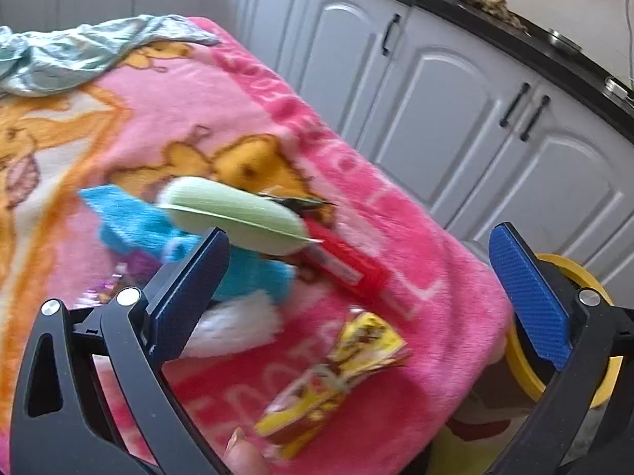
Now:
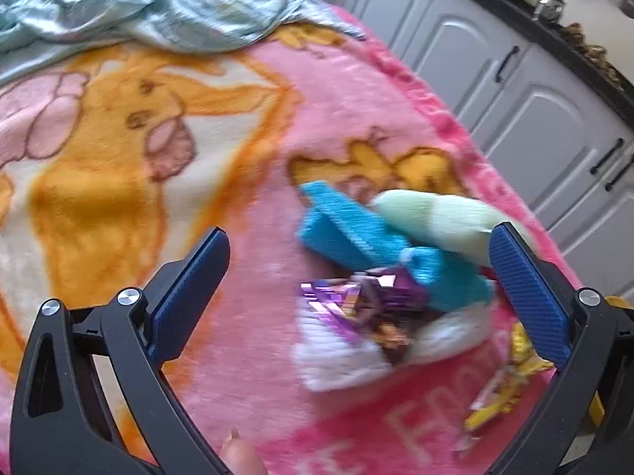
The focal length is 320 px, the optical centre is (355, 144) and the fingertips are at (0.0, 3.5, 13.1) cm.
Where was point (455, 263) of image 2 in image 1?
[229, 249]
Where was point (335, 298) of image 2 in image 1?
[103, 288]
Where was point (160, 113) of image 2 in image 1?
[18, 153]
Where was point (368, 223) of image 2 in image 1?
[138, 218]
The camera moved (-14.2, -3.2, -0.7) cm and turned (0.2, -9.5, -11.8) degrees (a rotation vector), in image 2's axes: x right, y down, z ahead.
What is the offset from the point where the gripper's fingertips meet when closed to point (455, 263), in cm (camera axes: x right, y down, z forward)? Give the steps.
In image 1: (229, 249)
Lens distortion: too large to triangulate
Estimated depth ~ 21.3 cm
Right of the camera ~ 7.3 cm
Down from the camera ~ 8.6 cm
Offset = (right, down, depth) - fingertips = (7.3, 8.6, 21.3) - (0.0, 3.5, 13.1) = (7.3, 5.1, 8.2) cm
Between the fingers? no
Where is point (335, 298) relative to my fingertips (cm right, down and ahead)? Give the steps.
In image 1: (103, 288)
Lens distortion: too large to triangulate
Estimated depth ~ 17.8 cm
Right of the camera ~ -1.2 cm
Down from the camera ~ 9.4 cm
Offset = (right, down, depth) - fingertips = (-1.2, 9.4, 17.8) - (0.0, 3.5, 13.1) = (-1.2, 5.9, 4.7) cm
Between the fingers? no
